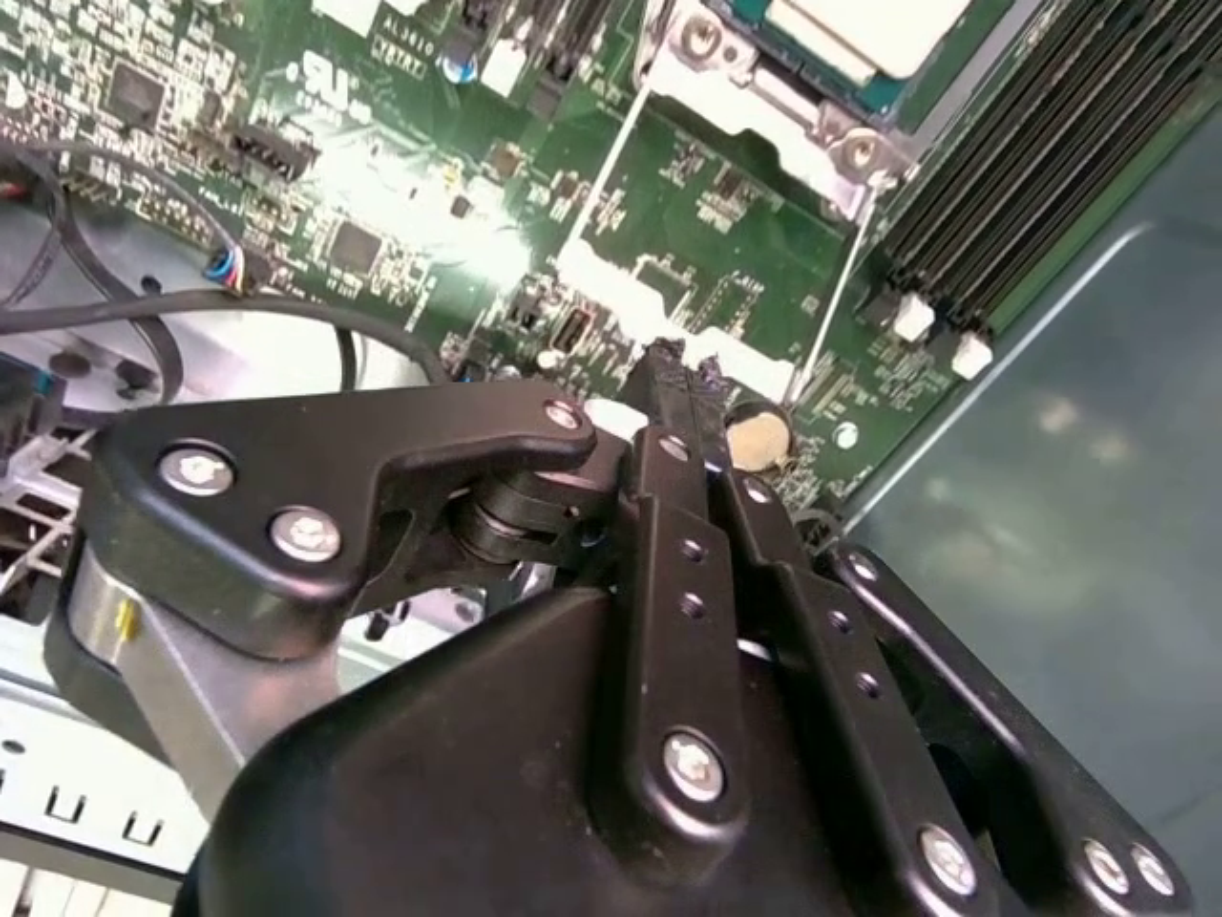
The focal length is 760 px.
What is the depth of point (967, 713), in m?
0.100
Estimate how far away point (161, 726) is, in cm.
6.7
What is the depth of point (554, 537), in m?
0.113
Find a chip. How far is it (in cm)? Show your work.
Pixel: (354, 249)
Opposite edges: (334, 240), (375, 261)
Span in pixels = √((375 − 334)² + (261 − 240)²) = 46 px
True span ≈ 1.1 cm
Depth = focal length × true span ÷ span in pixels = 760 × 1.1 ÷ 46 = 18.2 cm
